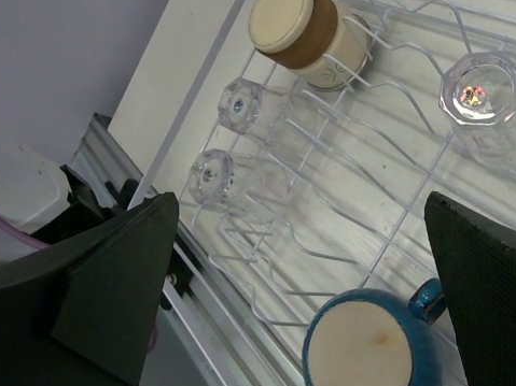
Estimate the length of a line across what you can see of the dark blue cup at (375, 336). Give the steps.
True span ≈ 7.4 cm
Edge pixels: (306, 336), (433, 336)
Span in the image = 433 - 306 = 127 px
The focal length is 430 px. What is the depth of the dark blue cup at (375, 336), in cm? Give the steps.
Depth = focal length · true span / span in the image = 430 · 7.4 / 127 = 25.1 cm
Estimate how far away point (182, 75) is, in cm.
59.0
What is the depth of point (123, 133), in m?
0.652
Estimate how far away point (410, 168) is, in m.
0.345
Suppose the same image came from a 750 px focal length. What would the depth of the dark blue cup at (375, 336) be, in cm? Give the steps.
Depth = focal length · true span / span in the image = 750 · 7.4 / 127 = 43.7 cm
